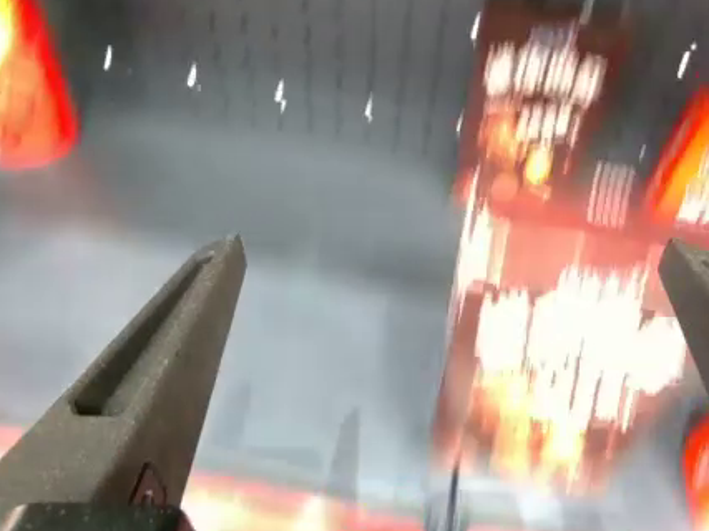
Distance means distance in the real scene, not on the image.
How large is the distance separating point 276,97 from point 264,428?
29.4 centimetres

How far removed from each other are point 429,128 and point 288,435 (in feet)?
0.889

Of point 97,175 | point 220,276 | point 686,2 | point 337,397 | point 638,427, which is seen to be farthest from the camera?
point 97,175

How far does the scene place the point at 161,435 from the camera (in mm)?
85

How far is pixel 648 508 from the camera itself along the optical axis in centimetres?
24.8

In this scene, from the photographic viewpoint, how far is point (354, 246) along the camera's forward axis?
369 millimetres

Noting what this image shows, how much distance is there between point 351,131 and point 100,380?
0.390 meters

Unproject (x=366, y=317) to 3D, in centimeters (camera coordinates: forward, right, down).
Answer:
(32.8, 0.8, 3.1)

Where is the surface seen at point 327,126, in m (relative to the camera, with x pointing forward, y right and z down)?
(0.456, -0.021, -0.115)

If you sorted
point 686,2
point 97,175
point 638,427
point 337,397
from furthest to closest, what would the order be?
point 97,175 → point 686,2 → point 337,397 → point 638,427

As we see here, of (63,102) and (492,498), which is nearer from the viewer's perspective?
(492,498)

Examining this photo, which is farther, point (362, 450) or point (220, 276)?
point (362, 450)

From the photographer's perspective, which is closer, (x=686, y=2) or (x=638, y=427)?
(x=638, y=427)

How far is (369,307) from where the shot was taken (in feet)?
1.093

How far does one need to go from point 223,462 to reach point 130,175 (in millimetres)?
239

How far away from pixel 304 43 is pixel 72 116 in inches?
7.43

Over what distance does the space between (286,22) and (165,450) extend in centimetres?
40.7

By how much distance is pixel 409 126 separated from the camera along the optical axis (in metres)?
0.443

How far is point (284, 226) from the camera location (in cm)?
38.2

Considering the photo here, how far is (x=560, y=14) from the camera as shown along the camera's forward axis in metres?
0.350

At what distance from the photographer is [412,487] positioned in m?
0.259

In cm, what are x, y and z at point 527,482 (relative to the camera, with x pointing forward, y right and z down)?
(25.9, 8.5, 10.7)

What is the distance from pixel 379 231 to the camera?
1.247ft
